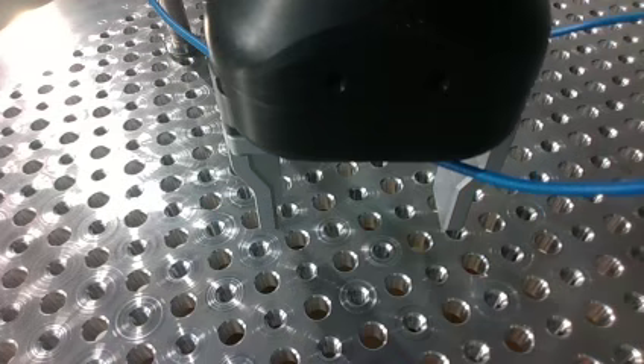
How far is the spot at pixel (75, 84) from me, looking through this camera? Roughly 23.8 cm from the viewpoint.
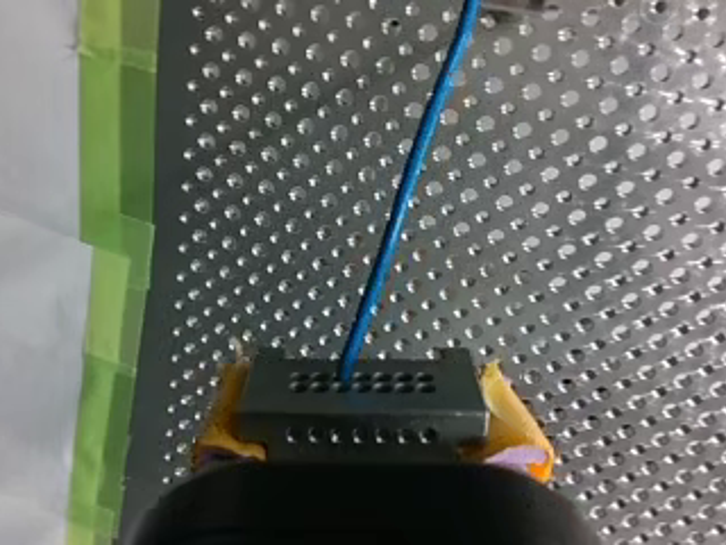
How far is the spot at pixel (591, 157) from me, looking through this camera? Roughly 37.0 cm from the viewpoint.
